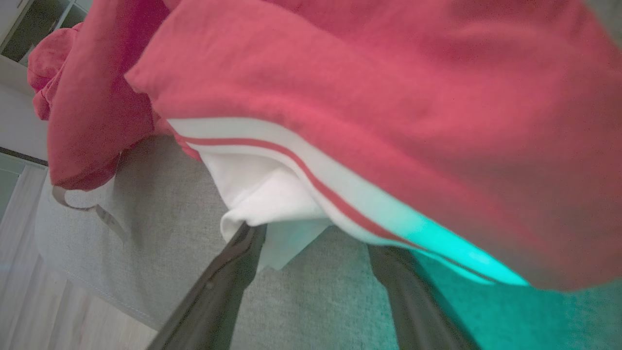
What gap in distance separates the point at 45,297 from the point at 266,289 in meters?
1.768

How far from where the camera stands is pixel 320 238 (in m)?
0.115

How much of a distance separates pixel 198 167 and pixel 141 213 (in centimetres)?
7.2

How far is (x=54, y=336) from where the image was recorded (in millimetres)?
1026

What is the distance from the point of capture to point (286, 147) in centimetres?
8.3

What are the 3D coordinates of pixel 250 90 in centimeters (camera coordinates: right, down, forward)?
(-2.1, -3.5, 8.1)

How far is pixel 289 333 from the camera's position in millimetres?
116

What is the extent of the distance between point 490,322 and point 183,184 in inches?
6.88

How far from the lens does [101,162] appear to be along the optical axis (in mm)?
164

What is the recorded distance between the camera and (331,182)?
0.249 ft

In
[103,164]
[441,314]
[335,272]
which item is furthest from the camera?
[103,164]

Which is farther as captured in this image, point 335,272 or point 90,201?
point 90,201

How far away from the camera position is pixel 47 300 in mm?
1143

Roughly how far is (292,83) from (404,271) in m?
0.069

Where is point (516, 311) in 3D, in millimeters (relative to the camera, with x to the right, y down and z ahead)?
(73, 41, 82)

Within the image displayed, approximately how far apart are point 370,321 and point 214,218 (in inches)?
3.93

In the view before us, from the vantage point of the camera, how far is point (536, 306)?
80 mm

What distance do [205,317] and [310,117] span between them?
6.2 cm

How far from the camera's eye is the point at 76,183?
16.5 centimetres

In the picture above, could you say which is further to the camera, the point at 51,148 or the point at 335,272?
the point at 51,148

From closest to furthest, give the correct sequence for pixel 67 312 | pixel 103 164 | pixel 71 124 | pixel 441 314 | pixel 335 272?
1. pixel 441 314
2. pixel 335 272
3. pixel 71 124
4. pixel 103 164
5. pixel 67 312

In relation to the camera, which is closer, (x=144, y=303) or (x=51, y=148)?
(x=51, y=148)

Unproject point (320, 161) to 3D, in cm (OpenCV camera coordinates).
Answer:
(0.3, -1.1, 7.6)
